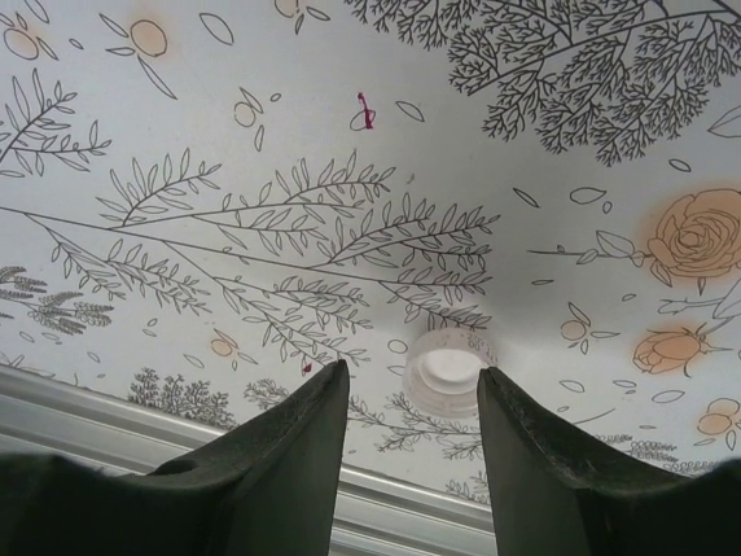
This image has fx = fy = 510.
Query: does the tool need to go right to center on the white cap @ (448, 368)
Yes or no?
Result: Yes.
